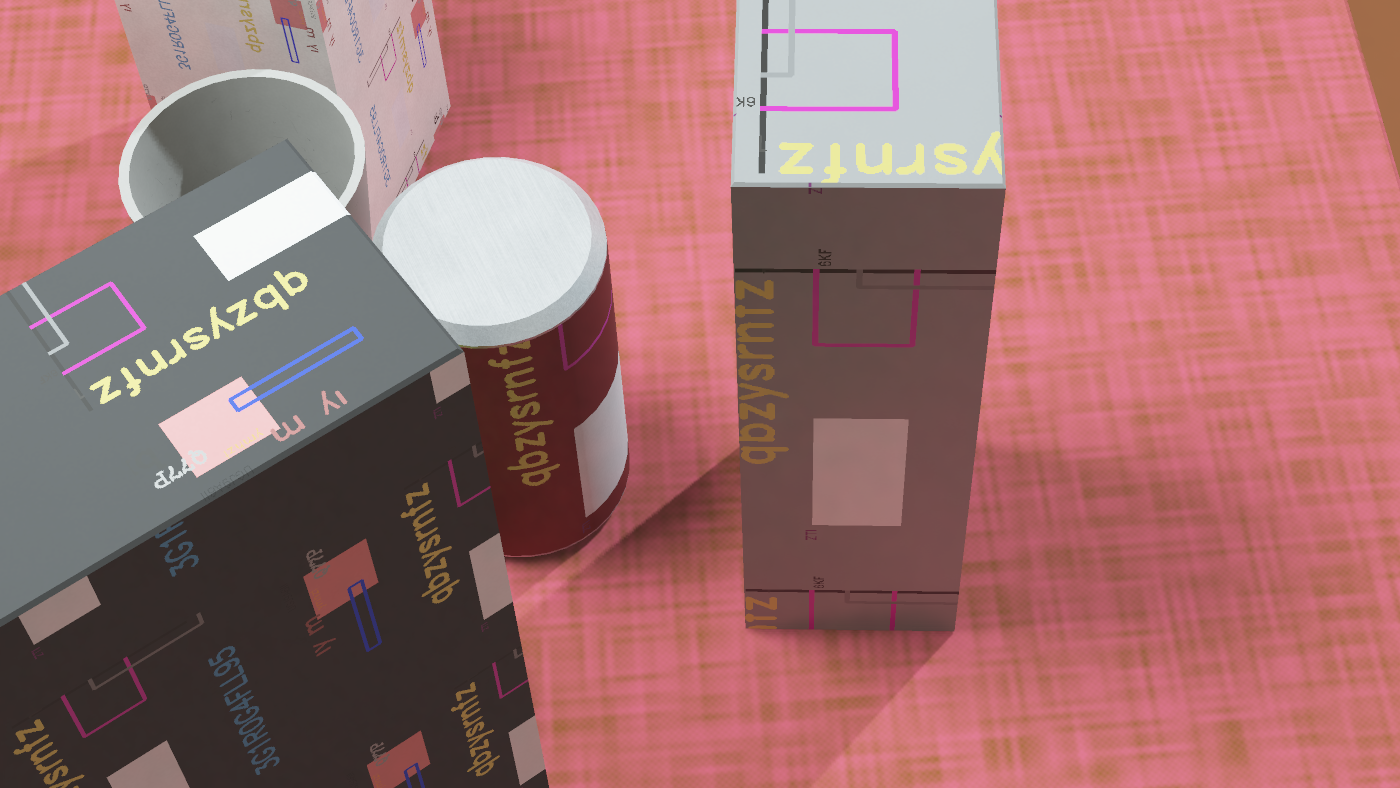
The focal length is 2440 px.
Q: Guess how far the can at x=524, y=336 is from the lens. No need to be exact.
A: 662 mm
Q: Guess how far the spot at pixel x=1331, y=471 is from the lens. No need to be exact.
A: 769 mm
Q: Guess how far the spot at pixel x=719, y=452 is from the lens. No need to be exact.
A: 780 mm
